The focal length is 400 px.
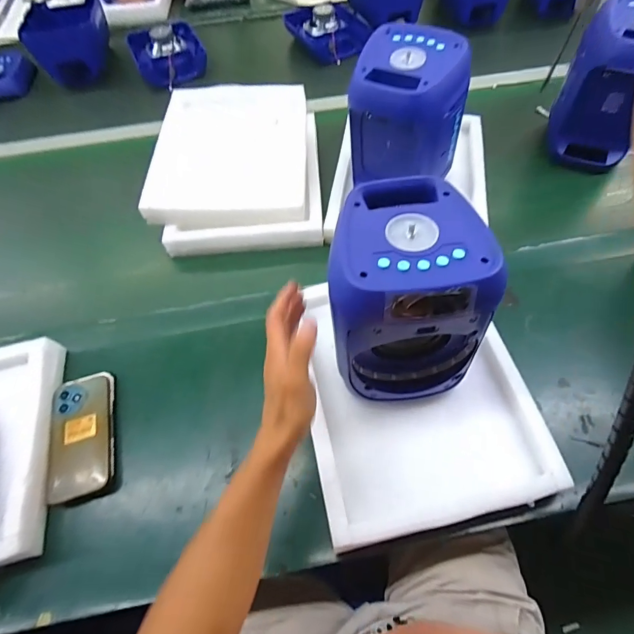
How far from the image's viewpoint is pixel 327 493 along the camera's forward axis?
470 mm

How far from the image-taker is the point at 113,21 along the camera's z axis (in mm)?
1248

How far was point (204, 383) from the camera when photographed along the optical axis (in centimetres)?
59.2

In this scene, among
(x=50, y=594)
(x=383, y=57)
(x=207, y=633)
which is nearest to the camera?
(x=207, y=633)

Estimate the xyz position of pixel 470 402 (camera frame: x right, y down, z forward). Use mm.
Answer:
(213, 116, 535)

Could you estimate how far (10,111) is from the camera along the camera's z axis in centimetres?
113.5

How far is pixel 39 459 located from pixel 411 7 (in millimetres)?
1372

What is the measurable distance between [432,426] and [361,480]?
120 mm

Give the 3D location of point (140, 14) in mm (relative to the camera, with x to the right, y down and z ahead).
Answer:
(-563, -976, 1272)

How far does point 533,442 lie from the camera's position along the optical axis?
18.97 inches

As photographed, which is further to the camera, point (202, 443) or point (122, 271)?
point (122, 271)

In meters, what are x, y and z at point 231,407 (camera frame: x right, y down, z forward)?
(-0.119, 0.127, 0.573)

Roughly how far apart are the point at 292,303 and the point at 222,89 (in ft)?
2.183

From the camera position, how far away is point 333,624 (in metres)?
0.537

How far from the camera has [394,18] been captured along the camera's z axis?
3.661 ft

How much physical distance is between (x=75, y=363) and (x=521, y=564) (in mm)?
727

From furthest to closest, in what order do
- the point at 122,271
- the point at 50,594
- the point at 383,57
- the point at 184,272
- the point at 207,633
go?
the point at 122,271, the point at 184,272, the point at 383,57, the point at 50,594, the point at 207,633

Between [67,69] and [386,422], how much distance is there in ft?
4.327

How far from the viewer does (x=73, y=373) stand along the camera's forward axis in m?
0.631

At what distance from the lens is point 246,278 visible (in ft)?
2.758

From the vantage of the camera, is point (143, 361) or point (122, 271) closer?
point (143, 361)

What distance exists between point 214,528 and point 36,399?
365mm

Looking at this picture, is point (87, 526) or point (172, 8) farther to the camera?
point (172, 8)
